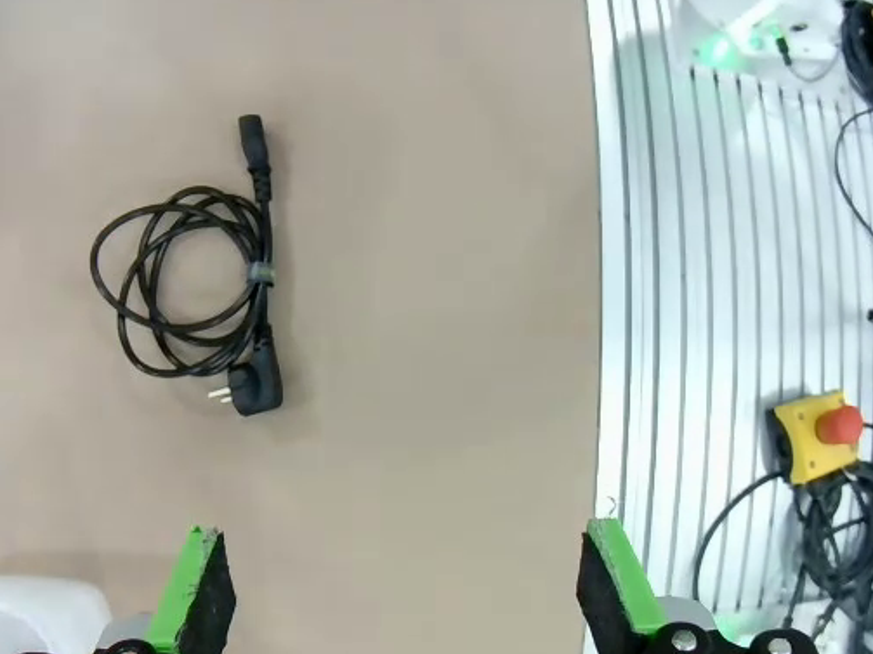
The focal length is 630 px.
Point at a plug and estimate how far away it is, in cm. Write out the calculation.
Location: (255, 389)
Edge pixels: (239, 363), (281, 402)
Apparent size = sqrt((281 - 239)^2 + (402 - 363)^2) = 57 px
Real size ≈ 3.8 cm
Distance from the camera = focal length * real size / apparent size = 630 * 3.8 / 57 = 42.0 cm
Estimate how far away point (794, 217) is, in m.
0.589
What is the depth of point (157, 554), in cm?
43.3
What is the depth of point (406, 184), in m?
0.437
